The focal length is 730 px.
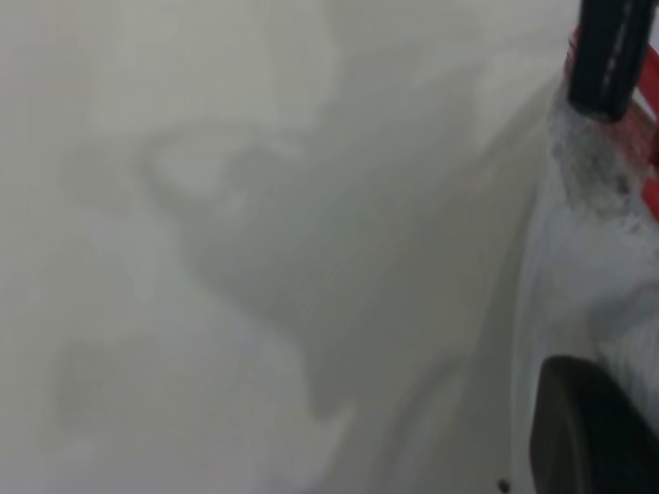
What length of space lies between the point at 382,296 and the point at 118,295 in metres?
0.098

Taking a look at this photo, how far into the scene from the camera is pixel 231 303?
268mm

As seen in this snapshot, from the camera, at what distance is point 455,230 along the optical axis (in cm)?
30.3

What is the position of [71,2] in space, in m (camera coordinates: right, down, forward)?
(-0.114, -0.108, 0.323)

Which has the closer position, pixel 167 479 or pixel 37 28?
pixel 167 479

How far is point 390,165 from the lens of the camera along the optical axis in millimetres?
313

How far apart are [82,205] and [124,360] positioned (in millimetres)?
65

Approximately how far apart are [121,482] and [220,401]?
0.039 metres

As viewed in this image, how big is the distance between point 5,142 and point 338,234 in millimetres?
134

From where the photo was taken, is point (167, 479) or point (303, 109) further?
point (303, 109)

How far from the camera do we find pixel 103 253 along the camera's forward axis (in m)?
0.270

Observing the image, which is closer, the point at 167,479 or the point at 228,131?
the point at 167,479

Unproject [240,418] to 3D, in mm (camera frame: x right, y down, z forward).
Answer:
(-30, 57, 246)

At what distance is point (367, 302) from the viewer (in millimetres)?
278

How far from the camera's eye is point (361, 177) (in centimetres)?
30.6

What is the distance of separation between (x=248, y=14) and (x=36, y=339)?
0.178 m

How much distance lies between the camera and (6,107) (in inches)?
11.45

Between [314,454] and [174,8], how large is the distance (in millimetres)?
209

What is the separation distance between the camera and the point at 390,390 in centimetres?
26.2

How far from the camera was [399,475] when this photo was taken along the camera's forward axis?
24.6cm

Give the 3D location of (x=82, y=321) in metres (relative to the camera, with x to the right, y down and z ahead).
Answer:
(-0.086, 0.026, 0.257)
